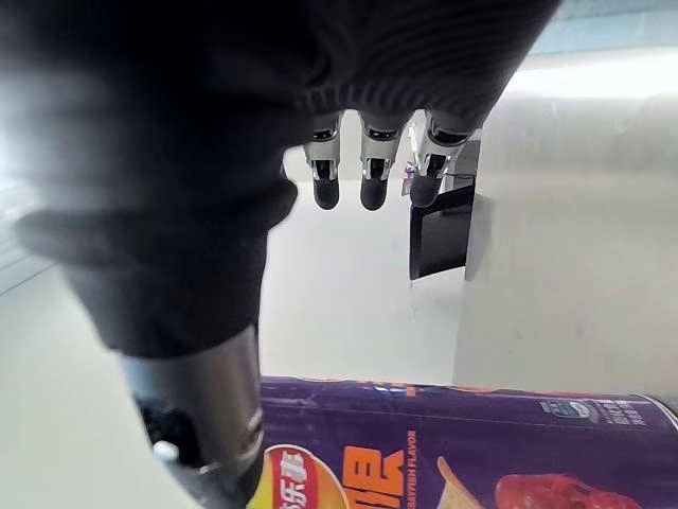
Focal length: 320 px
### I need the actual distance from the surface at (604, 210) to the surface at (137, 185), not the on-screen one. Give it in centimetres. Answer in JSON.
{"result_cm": 23.3}

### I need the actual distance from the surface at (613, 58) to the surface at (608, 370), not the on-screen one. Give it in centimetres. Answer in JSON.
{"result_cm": 17.4}

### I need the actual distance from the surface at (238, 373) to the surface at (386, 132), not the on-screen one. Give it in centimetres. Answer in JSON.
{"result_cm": 12.4}

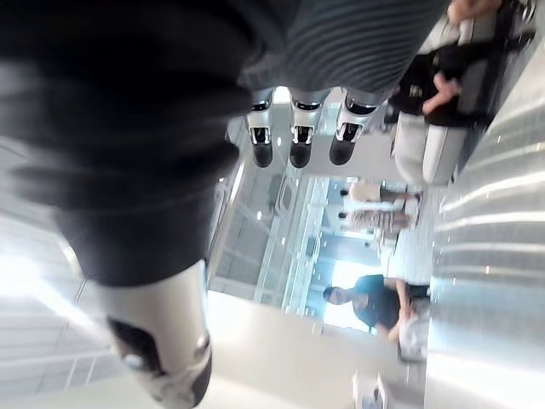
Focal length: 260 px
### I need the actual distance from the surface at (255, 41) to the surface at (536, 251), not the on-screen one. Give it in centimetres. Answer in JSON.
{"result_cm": 24.6}

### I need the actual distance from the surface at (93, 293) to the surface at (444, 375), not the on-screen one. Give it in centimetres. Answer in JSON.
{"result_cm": 43.1}

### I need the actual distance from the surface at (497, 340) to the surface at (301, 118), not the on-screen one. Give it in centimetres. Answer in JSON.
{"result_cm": 25.8}

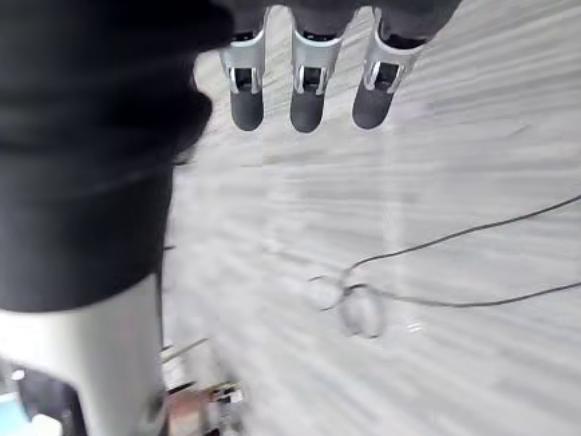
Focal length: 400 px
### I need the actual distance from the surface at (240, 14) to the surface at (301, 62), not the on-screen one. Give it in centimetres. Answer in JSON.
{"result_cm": 5.9}

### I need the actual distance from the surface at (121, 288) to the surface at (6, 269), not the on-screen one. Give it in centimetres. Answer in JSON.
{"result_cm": 2.0}

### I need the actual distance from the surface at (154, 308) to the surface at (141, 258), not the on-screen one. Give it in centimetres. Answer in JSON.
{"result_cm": 2.1}

